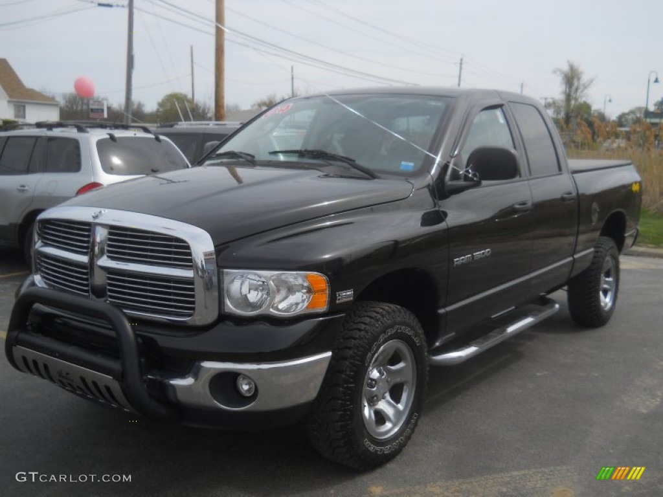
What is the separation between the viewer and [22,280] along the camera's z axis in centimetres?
784

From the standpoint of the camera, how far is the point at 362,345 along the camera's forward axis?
315 centimetres

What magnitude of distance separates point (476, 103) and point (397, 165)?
828 mm

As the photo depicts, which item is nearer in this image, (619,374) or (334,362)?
(334,362)

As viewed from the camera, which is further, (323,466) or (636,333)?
(636,333)

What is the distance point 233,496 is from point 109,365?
32.5 inches

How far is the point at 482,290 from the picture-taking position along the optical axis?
13.7 ft

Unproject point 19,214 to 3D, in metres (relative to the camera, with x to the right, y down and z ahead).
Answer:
(-3.56, -0.39, 8.03)

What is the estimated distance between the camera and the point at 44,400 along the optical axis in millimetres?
4285

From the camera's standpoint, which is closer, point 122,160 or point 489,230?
point 489,230

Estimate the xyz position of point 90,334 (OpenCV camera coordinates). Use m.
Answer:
(-1.09, 0.39, 3.20)

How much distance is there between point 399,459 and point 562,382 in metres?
1.74

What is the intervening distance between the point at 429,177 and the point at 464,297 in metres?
0.72

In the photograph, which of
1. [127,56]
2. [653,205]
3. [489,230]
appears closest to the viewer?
[489,230]

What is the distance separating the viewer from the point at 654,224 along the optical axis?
504 inches

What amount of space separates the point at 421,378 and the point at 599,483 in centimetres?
97

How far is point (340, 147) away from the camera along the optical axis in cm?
423

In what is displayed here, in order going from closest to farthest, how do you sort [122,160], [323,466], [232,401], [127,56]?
[232,401]
[323,466]
[122,160]
[127,56]

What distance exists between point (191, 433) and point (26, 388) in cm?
133

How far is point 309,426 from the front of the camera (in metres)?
3.20

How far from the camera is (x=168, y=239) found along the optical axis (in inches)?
119

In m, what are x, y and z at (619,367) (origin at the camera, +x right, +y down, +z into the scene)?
(2.10, 0.87, 5.13)

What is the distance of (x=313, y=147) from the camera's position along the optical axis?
14.2 ft
